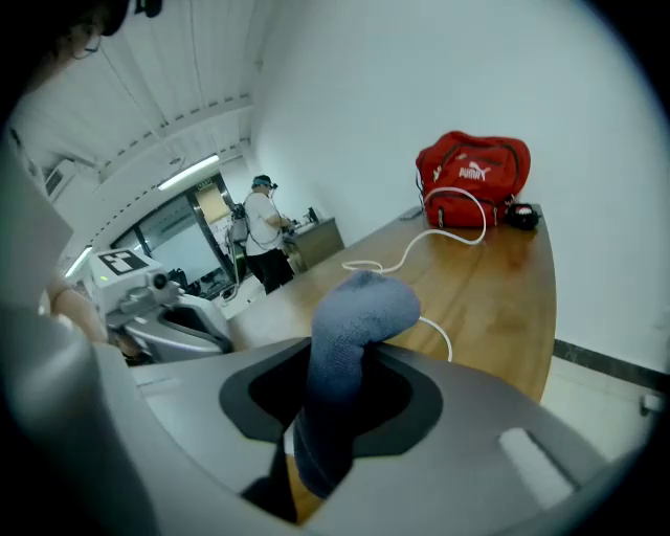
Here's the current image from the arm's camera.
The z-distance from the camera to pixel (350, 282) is 10.5 cm.
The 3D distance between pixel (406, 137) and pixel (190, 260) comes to 451.8 cm.
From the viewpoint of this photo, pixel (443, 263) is 30.7 cm away.
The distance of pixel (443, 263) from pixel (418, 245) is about 11.9 cm.
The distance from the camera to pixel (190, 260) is 297.3 cm.
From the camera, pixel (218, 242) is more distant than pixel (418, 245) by 283.6 cm.
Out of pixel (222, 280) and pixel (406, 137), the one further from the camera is pixel (222, 280).
